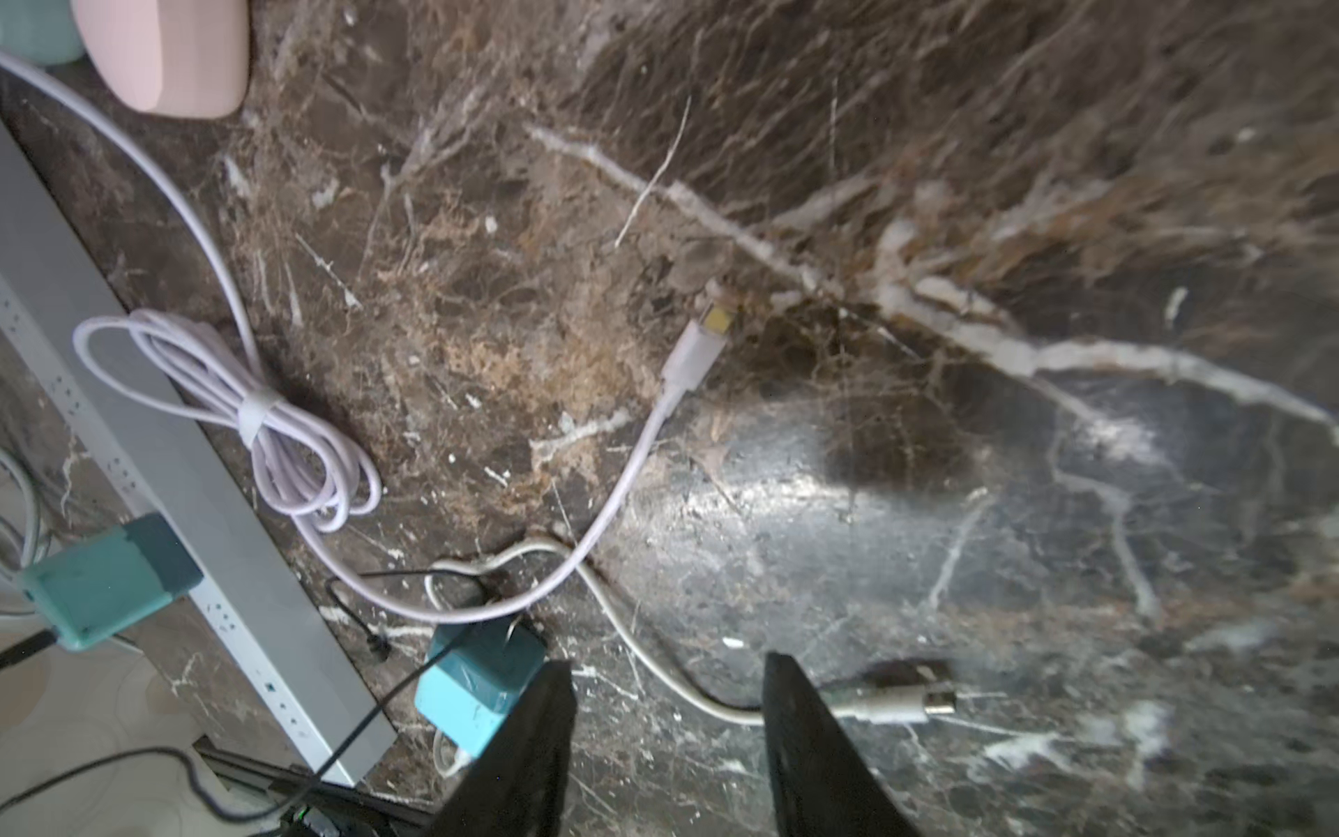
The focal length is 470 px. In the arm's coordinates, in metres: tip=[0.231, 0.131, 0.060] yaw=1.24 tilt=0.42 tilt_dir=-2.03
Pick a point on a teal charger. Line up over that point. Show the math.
Teal charger: at (467, 695)
Where the gripper would land: (740, 532)
Offset right in the image ≈ -0.095 m
Offset up in the image ≈ -0.081 m
Image right, in the arm's axes = (cos(yaw), sin(yaw)) = (cos(1.24), sin(1.24)) = (0.325, 0.946)
Image up, in the arm's axes = (-sin(yaw), cos(yaw)) = (-0.946, 0.325)
Move = offset right * image right + offset up * image up = -0.095 * (0.325, 0.946) + (-0.081) * (-0.946, 0.325) = (0.046, -0.116) m
Goal = tip + move = (0.231, 0.131) + (0.046, -0.116) = (0.277, 0.015) m
Distance to move = sqrt(0.046^2 + (-0.116)^2) = 0.125 m
Lined up to begin with (within 0.02 m)? 0.125 >= 0.02, so no
